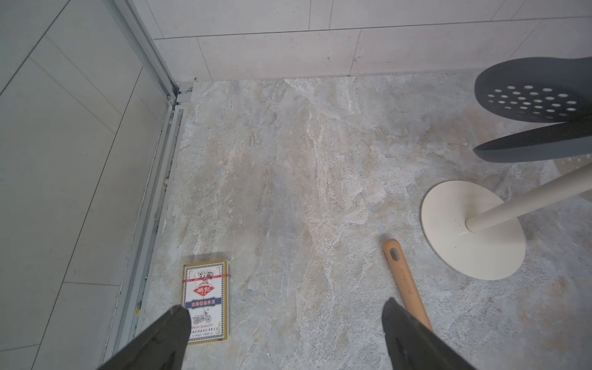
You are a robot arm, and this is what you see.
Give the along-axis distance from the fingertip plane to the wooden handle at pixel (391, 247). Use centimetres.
~15.6 cm
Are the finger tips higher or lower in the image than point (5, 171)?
lower
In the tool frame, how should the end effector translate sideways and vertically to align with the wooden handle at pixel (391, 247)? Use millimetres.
right by 140 mm, then down by 98 mm
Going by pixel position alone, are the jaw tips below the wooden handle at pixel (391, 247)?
yes
